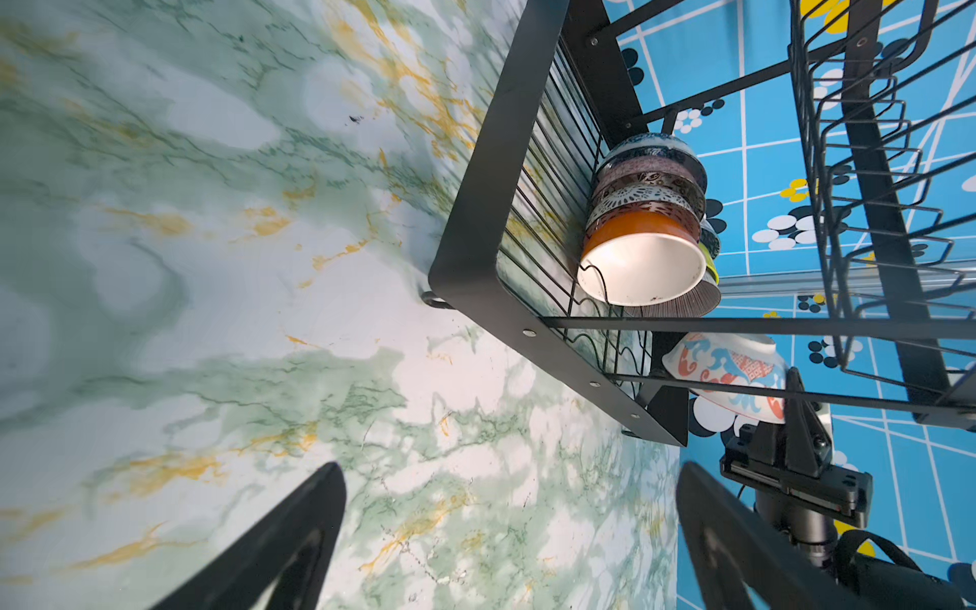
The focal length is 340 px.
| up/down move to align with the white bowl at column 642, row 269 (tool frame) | 6.4 cm down. |
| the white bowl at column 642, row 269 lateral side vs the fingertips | Right. |
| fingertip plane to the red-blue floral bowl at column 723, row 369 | 18.6 cm. |
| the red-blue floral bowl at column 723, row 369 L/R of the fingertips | Right. |
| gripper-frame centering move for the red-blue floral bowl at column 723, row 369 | 20.1 cm to the right, 11.7 cm down. |
